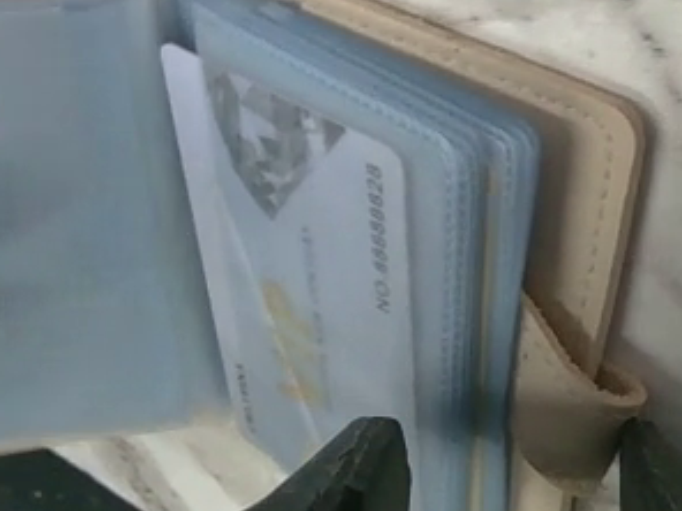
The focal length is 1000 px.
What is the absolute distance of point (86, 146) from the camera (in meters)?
0.175

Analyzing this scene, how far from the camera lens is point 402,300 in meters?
0.146

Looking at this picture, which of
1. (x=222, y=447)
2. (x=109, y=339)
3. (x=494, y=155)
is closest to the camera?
(x=494, y=155)

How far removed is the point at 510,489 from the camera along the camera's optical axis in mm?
162

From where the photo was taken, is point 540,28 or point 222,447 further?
point 222,447

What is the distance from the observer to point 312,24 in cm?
15.2

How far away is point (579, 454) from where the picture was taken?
0.146 meters

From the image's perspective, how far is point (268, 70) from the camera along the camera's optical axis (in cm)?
14.7

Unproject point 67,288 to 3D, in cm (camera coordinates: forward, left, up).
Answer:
(19.1, 4.7, -0.6)

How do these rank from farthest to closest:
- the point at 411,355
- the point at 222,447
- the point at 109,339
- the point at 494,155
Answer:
the point at 222,447 > the point at 109,339 > the point at 411,355 > the point at 494,155

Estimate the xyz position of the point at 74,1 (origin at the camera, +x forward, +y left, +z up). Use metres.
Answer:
(0.160, 0.038, 0.037)

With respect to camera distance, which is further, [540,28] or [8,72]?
[8,72]

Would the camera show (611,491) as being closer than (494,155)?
No

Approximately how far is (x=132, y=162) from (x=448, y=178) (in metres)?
0.069

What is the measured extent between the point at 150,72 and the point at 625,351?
0.284 feet

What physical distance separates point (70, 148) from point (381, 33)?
5.8 centimetres

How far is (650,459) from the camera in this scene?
11.4cm

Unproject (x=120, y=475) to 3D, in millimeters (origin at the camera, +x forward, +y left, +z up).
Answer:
(302, 61, -64)

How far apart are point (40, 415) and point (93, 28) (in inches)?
3.27

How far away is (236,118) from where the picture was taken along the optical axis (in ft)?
0.518

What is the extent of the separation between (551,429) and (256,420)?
73mm

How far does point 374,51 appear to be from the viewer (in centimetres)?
14.4
